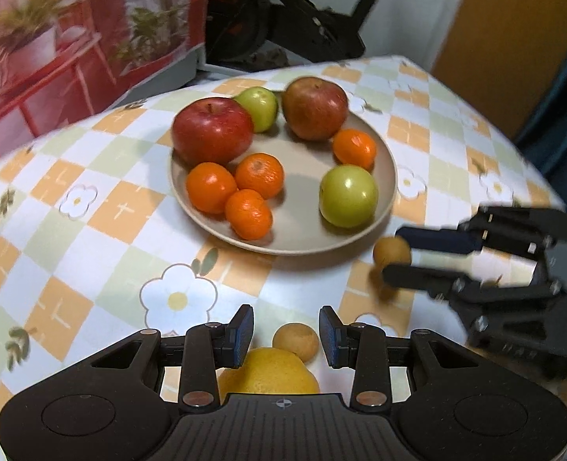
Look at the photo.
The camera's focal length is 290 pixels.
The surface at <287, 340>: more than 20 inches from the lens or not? No.
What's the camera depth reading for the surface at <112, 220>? 8.7 inches.
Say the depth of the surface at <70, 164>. 10.0 inches.
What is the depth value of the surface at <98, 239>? 8.3 inches.
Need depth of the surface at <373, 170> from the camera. 10.3 inches.
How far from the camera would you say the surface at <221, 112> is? 8.5 inches.
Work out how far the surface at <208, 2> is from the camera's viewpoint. 36.6 inches.
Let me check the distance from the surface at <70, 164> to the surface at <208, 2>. 44.0 inches.
